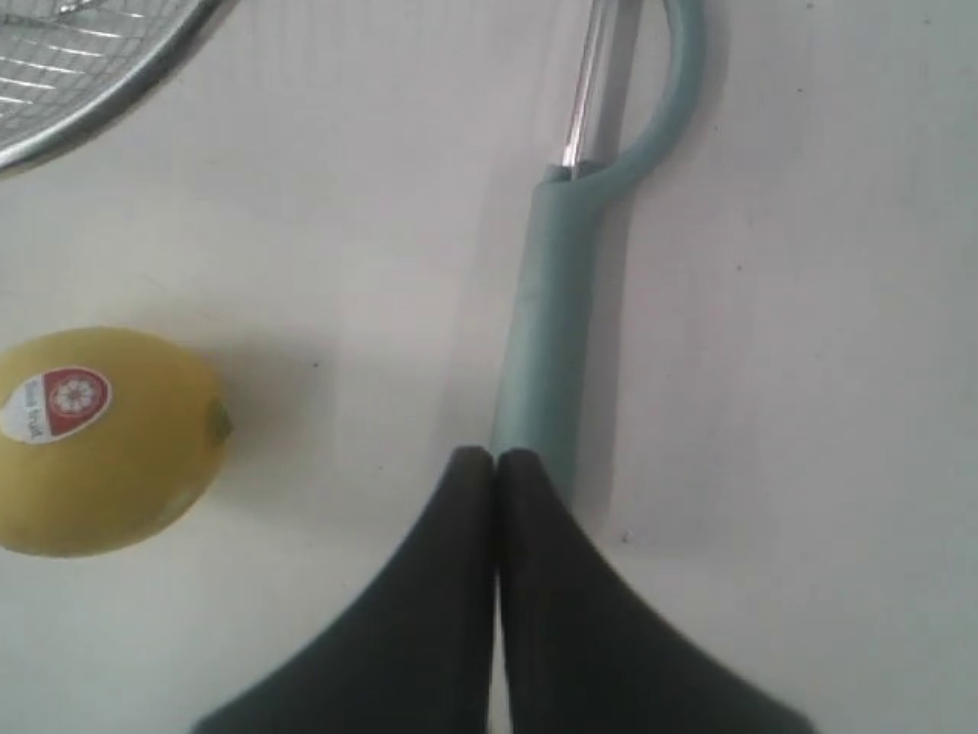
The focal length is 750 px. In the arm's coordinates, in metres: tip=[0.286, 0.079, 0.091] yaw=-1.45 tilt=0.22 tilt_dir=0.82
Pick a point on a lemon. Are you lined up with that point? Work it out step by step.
Lemon: pixel (113, 416)
Where the gripper would land: (530, 416)
Gap right in the picture ≈ -0.089 m
Gap up in the picture ≈ 0.005 m
Picture right, in the arm's axes = (cos(yaw), sin(yaw)) = (cos(-1.45), sin(-1.45)) = (0.121, -0.993)
Picture up, in the arm's axes = (-sin(yaw), cos(yaw)) = (0.993, 0.121)
Move = gap right * picture right + gap up * picture up = -0.089 * (0.121, -0.993) + 0.005 * (0.993, 0.121) = (-0.006, 0.089) m
Goal = tip + move = (0.286, 0.079) + (-0.006, 0.089) = (0.280, 0.168) m
Length of the move = sqrt((-0.006)^2 + 0.089^2) = 0.089 m
Lined up (within 0.02 m)? 0.089 >= 0.02, so no
